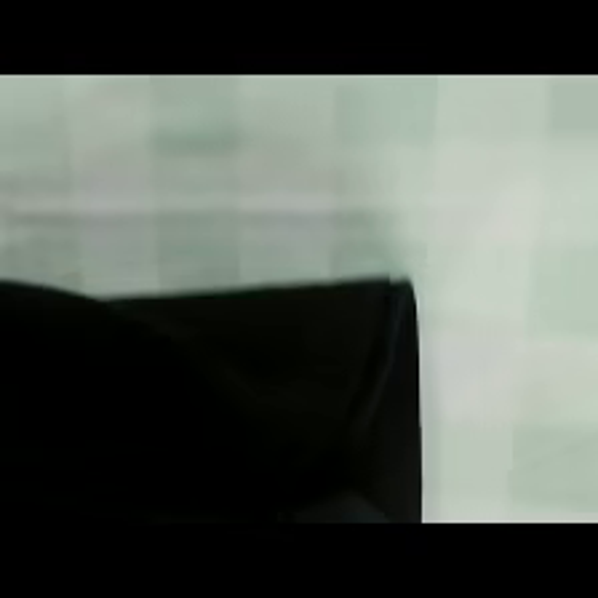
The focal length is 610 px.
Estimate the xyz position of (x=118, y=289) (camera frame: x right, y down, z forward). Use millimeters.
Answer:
(-67, -20, 290)

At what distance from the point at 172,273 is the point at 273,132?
7.8 cm

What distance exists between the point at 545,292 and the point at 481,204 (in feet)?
0.14

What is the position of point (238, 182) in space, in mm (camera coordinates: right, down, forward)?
(-9, -65, 266)

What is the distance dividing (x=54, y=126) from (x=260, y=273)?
115 mm

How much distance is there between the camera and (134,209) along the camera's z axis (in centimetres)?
28.2

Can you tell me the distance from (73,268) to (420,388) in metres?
0.17

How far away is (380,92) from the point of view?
24.1 centimetres

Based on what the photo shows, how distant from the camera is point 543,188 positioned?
0.775 ft

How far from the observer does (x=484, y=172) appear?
0.24 meters

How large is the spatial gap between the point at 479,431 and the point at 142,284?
0.544 feet

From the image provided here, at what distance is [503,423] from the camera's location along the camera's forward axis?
0.27m

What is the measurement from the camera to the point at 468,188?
24.3 cm

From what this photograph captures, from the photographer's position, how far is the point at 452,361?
0.26 m

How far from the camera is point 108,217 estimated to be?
28.5 cm

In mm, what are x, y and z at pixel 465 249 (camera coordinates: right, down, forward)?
(84, -34, 249)

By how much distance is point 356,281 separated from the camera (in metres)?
0.26

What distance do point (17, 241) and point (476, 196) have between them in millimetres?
209
